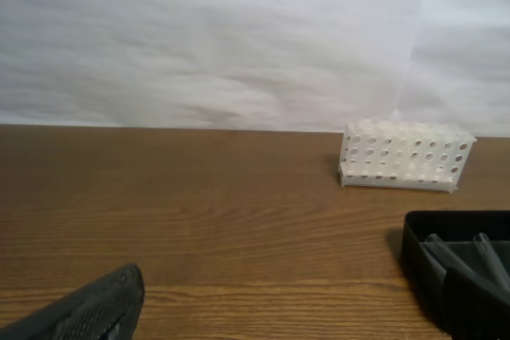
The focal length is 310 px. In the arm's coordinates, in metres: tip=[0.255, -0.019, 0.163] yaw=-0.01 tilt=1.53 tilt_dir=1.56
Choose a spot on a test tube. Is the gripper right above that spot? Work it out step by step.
Test tube: pixel (482, 242)
Spot straight below the gripper: below the picture
Error right in the picture ≈ 0.229 m
Error up in the picture ≈ 0.228 m
Picture right, in the arm's axes = (cos(yaw), sin(yaw)) = (cos(-0.01), sin(-0.01)) = (1.000, -0.010)
Picture up, in the arm's axes = (-sin(yaw), cos(yaw)) = (0.010, 1.000)
Move = error right × picture right + error up × picture up = 0.229 × (1.000, -0.010) + 0.228 × (0.010, 1.000) = (0.231, 0.226) m
New position = tip + move = (0.255, -0.019) + (0.231, 0.226) = (0.486, 0.207) m
Distance to move = √(0.231² + 0.226²) = 0.323 m
Lined up (within 0.02 m)? 0.323 ≥ 0.02, so no
